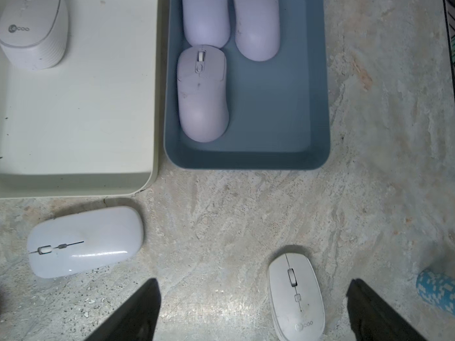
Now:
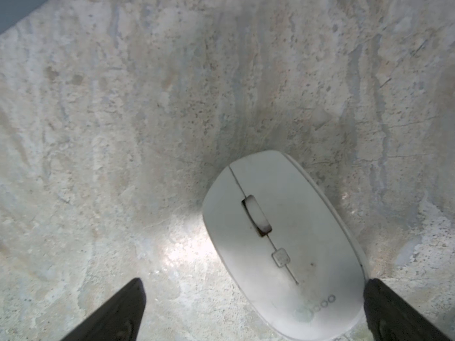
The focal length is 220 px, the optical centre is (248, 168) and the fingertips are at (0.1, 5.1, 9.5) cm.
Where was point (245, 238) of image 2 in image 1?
[285, 284]
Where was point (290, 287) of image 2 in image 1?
[298, 311]
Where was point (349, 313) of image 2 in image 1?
[316, 332]
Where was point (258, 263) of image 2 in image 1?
[287, 297]
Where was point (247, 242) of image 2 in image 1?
[285, 286]
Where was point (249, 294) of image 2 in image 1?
[278, 310]
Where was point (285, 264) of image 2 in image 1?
[299, 301]
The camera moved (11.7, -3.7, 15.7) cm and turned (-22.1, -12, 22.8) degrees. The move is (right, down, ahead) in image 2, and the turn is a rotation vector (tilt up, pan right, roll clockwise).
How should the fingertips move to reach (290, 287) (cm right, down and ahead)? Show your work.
Match in image 1: (298, 311)
Lens distortion: small, but non-square pixels can throw off triangulation
Estimated depth ≈ 9.1 cm
Right of the camera ≈ 1.8 cm
Down from the camera ≈ 4.6 cm
From the fingertips = (right, down, depth) − fingertips = (1.8, 4.6, 9.1) − (0.1, 5.1, 9.5) = (1.7, -0.5, -0.4) cm
Would closing now pinch that exact spot? yes
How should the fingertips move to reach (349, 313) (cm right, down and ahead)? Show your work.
Match in image 1: (316, 332)
Lens distortion: small, but non-square pixels can throw off triangulation
Estimated depth ≈ 8.8 cm
Right of the camera ≈ 4.0 cm
Down from the camera ≈ 5.4 cm
From the fingertips = (right, down, depth) − fingertips = (4.0, 5.4, 8.8) − (0.1, 5.1, 9.5) = (3.9, 0.3, -0.7) cm
Would closing now pinch that exact spot? maybe
